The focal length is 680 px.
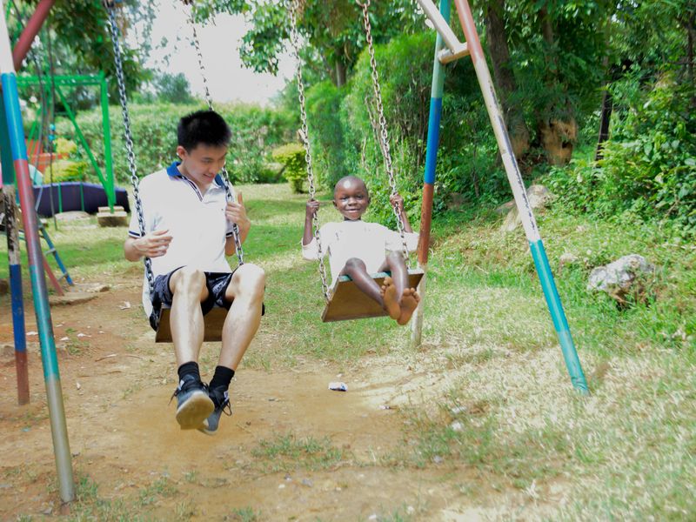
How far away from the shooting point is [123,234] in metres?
12.3

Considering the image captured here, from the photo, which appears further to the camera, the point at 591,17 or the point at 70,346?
the point at 591,17

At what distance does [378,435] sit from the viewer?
3.63m

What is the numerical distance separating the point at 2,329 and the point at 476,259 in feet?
15.1

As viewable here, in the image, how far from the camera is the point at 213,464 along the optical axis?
334 centimetres

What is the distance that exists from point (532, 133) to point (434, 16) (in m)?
5.07

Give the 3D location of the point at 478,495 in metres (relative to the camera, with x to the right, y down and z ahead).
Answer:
(0.54, 0.97, 2.80)

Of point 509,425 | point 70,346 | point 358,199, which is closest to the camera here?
point 509,425

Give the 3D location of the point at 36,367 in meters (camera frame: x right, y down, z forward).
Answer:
(-2.29, 0.78, 4.98)

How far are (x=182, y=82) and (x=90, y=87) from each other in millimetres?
13259

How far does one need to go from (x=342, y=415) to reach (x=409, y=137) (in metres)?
6.42

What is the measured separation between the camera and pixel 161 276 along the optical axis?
3262mm

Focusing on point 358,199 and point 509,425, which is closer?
point 509,425

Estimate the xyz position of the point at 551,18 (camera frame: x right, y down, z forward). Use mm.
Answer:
(2267, -2704, 7551)

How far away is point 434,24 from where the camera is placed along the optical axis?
4070 mm

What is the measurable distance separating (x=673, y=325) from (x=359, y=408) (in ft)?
6.91

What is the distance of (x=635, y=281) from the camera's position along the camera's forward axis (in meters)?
5.12

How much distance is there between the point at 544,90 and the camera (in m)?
8.30

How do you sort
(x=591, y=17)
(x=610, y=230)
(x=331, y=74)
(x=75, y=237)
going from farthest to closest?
(x=331, y=74) → (x=75, y=237) → (x=591, y=17) → (x=610, y=230)

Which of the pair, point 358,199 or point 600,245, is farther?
point 600,245

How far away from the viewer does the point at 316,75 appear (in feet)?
74.7

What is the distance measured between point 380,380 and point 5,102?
2.80 m

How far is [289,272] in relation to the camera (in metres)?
8.16
